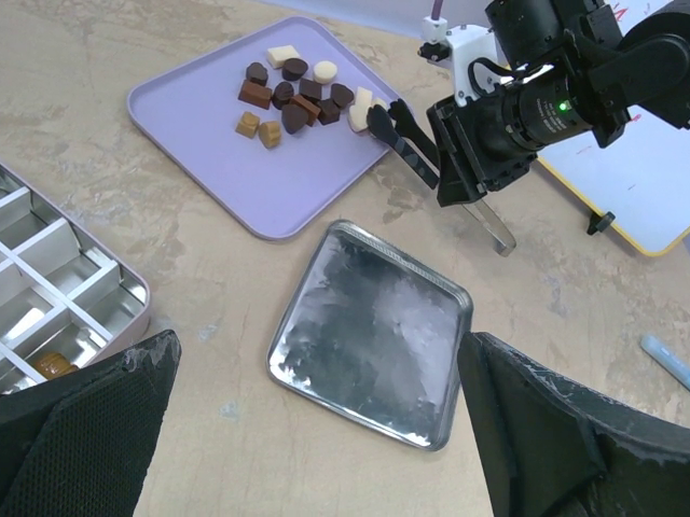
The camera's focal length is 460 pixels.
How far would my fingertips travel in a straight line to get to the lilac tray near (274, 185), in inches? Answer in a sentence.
The gap is 14.4 in.

